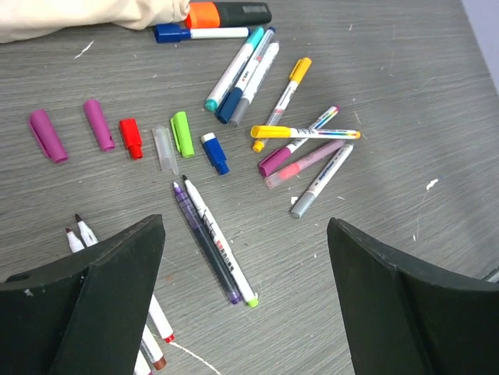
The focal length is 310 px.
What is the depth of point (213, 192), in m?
0.29
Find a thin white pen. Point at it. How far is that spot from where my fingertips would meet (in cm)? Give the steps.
Where the fingertips would meet: pixel (245, 223), depth ≈ 14.9 cm
Thin white pen: pixel (224, 249), depth ≈ 27.1 cm
Forward = object depth - fingertip depth = 27.1 - 14.9 = 12.2 cm
Right of the fingertips ≈ -2.0 cm
Down from the fingertips ≈ 3.7 cm
Distance = √(forward² + right² + down²) = √(12.2² + (-2.0)² + 3.7²) = 12.9 cm
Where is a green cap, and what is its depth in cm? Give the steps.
Location: (179, 121)
Edge pixels: (177, 112), (187, 157)
Span in the image = √((187 - 177)² + (157 - 112)²) = 46 px
True span ≈ 4.2 cm
Depth = focal length × true span / span in the image = 310 × 4.2 / 46 = 28.3 cm
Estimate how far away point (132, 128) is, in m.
0.26
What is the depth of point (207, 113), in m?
0.30
